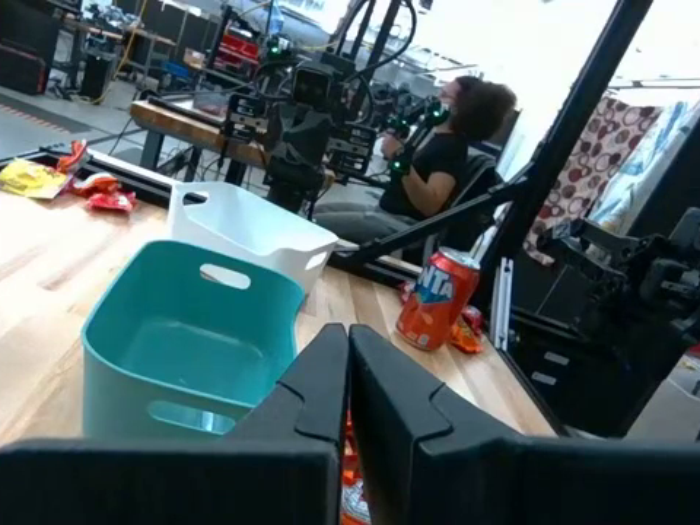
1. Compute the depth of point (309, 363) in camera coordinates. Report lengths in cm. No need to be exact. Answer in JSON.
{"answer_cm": 8}
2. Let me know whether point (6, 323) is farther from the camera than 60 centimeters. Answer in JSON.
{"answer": false}
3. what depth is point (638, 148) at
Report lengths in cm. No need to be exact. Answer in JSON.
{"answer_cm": 305}
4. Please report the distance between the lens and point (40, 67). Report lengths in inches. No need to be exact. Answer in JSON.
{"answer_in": 181}
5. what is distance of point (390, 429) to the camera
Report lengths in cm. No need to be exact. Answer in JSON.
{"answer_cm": 7}
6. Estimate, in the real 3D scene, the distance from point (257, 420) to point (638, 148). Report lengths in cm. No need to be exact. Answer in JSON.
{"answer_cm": 354}
